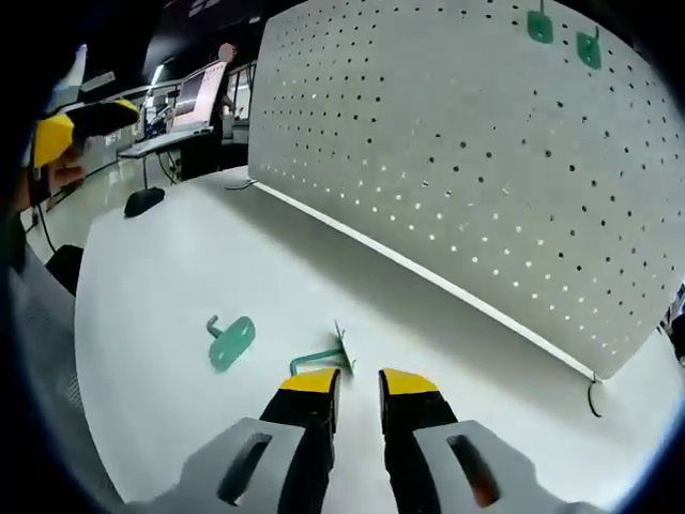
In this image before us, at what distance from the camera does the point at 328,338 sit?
0.557ft

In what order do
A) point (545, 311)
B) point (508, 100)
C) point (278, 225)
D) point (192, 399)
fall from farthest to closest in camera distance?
1. point (278, 225)
2. point (545, 311)
3. point (508, 100)
4. point (192, 399)

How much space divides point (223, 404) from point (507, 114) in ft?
1.020

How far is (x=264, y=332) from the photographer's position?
6.39 inches

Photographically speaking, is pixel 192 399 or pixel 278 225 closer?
pixel 192 399

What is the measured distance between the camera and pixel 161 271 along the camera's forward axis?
0.184 metres

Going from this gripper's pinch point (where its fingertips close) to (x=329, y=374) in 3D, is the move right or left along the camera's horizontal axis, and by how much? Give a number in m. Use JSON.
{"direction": "left", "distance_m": 0.024}

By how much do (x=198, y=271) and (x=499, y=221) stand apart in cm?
30.5

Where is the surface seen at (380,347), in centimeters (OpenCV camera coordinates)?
(2.0, 6.8, 17.1)

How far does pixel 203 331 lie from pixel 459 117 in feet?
0.947

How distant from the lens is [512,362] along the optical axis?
0.167 meters

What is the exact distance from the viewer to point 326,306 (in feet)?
0.647

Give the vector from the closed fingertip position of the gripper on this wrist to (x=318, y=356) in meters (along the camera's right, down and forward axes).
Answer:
(-0.039, 0.012, 0.025)

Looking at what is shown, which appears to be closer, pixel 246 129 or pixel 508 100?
pixel 508 100

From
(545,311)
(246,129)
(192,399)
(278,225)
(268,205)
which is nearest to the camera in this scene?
(192,399)

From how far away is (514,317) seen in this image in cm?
19.9

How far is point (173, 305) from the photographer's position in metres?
0.157

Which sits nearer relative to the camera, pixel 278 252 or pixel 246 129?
pixel 278 252

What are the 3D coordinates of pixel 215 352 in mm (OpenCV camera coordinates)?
(-92, 59, 119)

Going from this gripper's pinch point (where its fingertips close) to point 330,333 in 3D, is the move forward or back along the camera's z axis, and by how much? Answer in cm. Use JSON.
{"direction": "forward", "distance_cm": 4.7}

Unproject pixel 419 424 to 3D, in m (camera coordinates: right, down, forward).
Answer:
(0.020, 0.052, 0.057)

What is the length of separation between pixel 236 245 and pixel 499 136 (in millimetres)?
302

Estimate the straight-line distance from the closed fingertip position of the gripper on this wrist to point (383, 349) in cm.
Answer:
4.5

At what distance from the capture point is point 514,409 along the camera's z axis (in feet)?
0.410

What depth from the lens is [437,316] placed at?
0.208 m

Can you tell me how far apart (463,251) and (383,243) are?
0.099 meters

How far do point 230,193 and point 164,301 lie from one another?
0.914 feet
